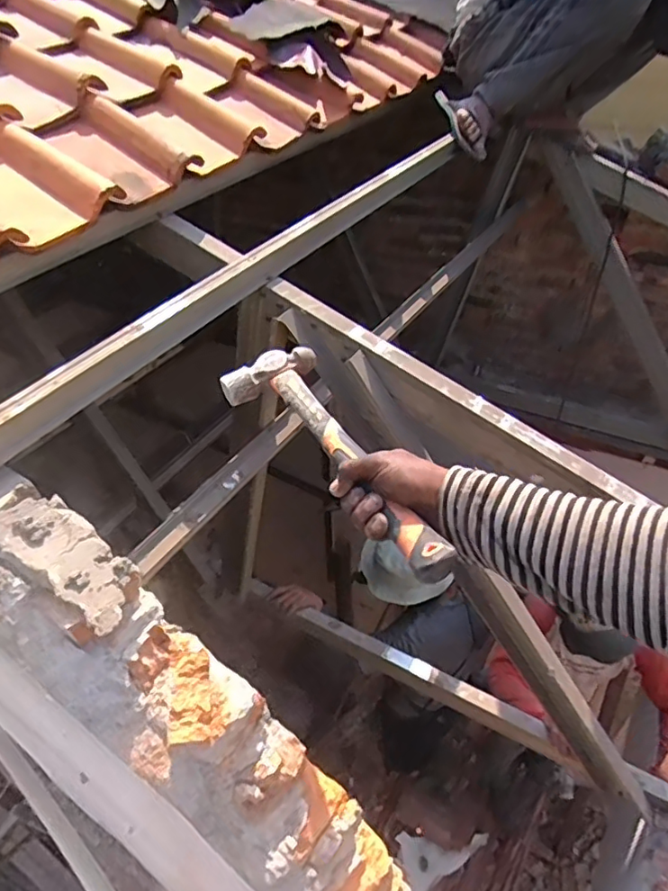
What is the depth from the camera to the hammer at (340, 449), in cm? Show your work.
Opposite edges: (242, 366), (455, 564)
Real span across the line of sight ≈ 30.1 cm
Span in the image = √((455 − 242)² + (564 − 366)²) = 291 px
Focal length ≈ 560 px
Distance = focal length × real span / span in the image = 560 × 30.1 / 291 = 57.9 cm
